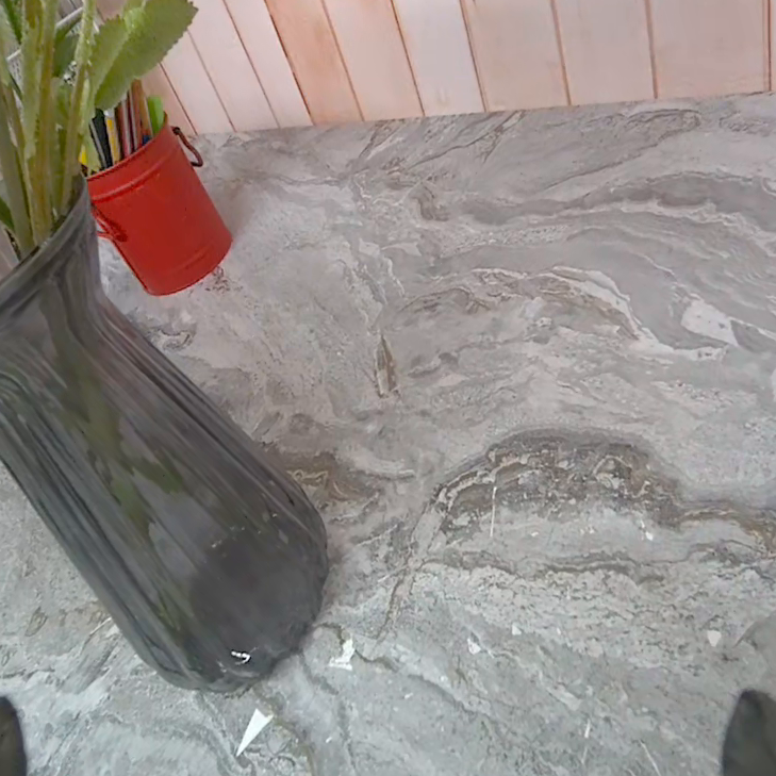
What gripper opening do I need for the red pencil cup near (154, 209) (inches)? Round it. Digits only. 3
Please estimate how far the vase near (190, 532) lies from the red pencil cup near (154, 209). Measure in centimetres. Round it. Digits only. 35
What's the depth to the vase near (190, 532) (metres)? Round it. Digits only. 0.29
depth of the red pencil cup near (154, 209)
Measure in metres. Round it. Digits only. 0.58
